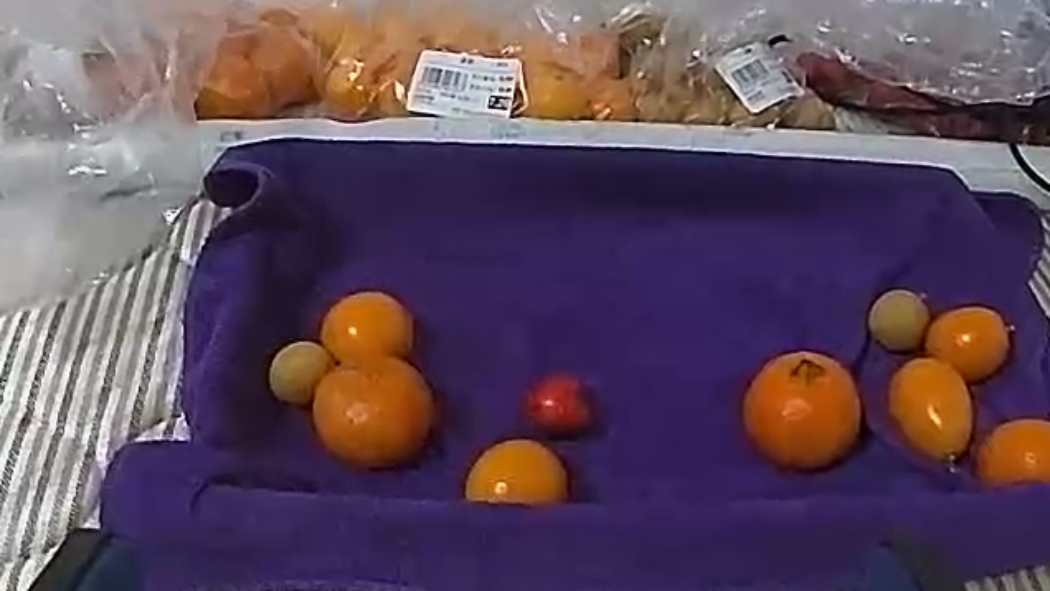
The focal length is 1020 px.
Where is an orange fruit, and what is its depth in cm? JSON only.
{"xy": [804, 416], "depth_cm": 34.5}
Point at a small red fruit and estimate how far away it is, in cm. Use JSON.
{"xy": [557, 408], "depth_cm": 35.8}
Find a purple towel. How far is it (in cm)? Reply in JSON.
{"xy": [639, 274], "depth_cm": 44.4}
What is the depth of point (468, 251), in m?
0.453
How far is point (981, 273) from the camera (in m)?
0.422
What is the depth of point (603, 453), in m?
0.363
